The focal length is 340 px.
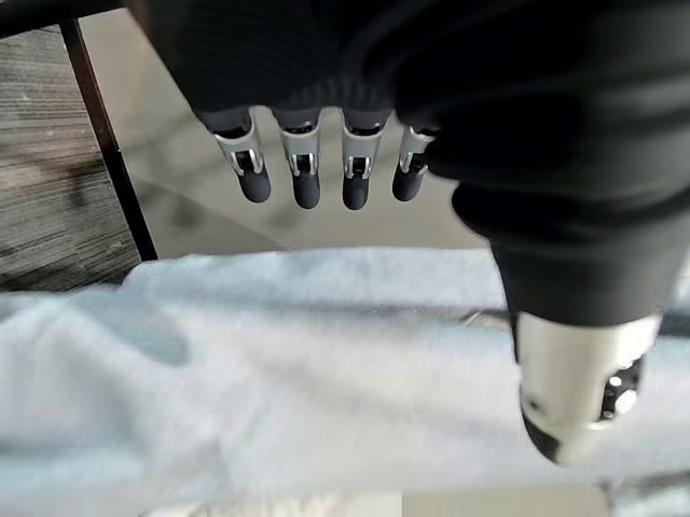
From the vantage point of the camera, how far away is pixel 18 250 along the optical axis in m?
0.663

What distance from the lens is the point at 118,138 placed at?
856mm

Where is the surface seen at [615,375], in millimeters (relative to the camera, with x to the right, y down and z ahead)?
(60, 22, 76)

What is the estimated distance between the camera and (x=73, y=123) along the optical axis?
750 mm

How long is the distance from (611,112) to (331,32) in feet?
0.160

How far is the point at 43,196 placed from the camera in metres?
0.703

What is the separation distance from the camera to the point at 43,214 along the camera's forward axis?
0.703 metres

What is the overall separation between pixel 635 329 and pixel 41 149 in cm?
98.1

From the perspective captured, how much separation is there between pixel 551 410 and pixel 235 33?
0.377 ft

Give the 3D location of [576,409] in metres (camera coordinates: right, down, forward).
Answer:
(0.056, 0.033, 0.084)

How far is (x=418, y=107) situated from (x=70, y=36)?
41.95 inches

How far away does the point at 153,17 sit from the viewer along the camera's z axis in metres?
0.066

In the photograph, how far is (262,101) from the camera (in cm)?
8.4

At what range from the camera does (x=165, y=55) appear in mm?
75

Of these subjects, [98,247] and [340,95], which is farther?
[98,247]

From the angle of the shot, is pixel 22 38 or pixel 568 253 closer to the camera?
pixel 568 253

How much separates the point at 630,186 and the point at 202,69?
89mm

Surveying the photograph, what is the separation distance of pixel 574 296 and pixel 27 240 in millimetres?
928

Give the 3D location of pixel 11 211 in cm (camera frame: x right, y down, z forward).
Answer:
(-66.2, -13.1, 65.1)

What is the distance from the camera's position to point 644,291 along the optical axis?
65 millimetres
